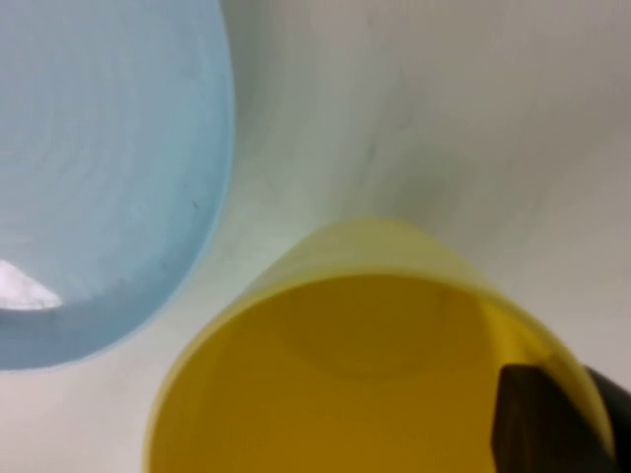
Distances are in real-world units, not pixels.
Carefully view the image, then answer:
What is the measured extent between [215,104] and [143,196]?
0.149 feet

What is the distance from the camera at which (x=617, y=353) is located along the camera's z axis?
0.705ft

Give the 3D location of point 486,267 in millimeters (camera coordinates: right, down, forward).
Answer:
(64, 9, 212)

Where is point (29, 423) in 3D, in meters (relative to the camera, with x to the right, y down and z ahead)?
(-0.125, 0.081, 0.269)

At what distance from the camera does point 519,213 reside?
0.672 ft

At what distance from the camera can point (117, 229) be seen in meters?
0.230

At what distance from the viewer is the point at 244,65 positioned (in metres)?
0.203

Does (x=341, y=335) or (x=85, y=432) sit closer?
(x=341, y=335)

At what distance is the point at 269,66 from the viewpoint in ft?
0.662

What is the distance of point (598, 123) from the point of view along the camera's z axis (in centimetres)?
19.1

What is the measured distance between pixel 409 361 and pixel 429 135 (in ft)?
0.260

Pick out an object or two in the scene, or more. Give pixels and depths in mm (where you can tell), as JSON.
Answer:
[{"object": "cup", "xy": [345, 374]}, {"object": "plate", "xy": [100, 168], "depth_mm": 224}]

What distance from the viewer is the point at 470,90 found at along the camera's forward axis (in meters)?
0.194

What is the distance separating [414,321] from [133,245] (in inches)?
4.33

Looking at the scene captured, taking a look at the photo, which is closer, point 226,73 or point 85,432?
point 226,73

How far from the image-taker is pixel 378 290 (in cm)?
21.0

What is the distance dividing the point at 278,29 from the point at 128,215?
8.9cm
